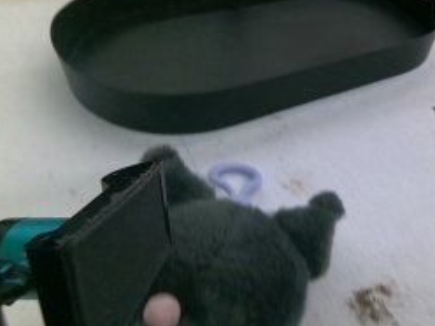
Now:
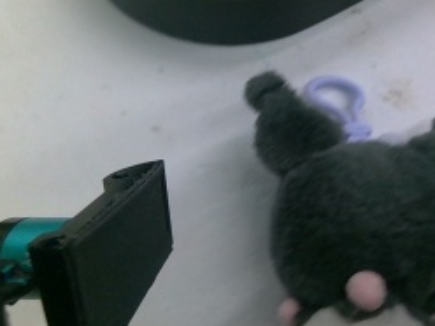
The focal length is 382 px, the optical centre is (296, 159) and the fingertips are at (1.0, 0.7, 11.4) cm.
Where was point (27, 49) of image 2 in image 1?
out of view
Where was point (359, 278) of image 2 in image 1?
[155, 299]
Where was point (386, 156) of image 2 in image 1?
[226, 209]
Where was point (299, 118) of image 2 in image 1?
[175, 180]
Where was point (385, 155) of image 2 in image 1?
[225, 208]
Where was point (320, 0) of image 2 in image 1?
[238, 104]
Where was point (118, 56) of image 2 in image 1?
[64, 135]
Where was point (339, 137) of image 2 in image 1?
[206, 198]
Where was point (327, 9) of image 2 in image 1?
[249, 112]
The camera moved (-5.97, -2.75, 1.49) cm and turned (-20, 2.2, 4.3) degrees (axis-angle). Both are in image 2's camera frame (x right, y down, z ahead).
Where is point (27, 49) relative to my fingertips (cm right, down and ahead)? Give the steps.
Same point in image 1: out of view, so can't triangulate
Estimated depth ~ 17.7 cm
Right of the camera ~ -12.6 cm
Down from the camera ~ -5.2 cm
Offset = (right, down, depth) - fingertips = (-12.6, -5.2, 17.7) - (1.0, 0.7, 11.4) = (-13.6, -5.9, 6.3) cm
Is that point where the fingertips would close? no
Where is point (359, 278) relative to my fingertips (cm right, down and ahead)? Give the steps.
Same point in image 1: (155, 299)
Lens distortion: small
Corrected for the turn = (155, 299) rotated by (20, -2.2, -4.3) degrees = (153, 171)
Parallax in x = 153 - 359 = -206 px
Pixels from centre = 153 - 296 = -143 px
Depth = (focal length * move right - pixels from centre * move ahead) / parallax = (382 * (-5.97) - (-143) * 1.49) / (-206) = (-2280.54 - (-213.07)) / (-206) = -2067.47 / (-206) = 10.0 cm
Right of the camera = (x - centre x) * depth / focal length = (359 - 296) * 10.0 / 382 = 1.6 cm
Down from the camera = (y - centre y) * depth / focal length = (278 - 159) * 10.0 / 382 = 3.1 cm
Offset = (right, down, depth) - fingertips = (1.6, 3.1, 10.0) - (1.0, 0.7, 11.4) = (0.6, 2.4, -1.4) cm
Is that point where the fingertips would close? no
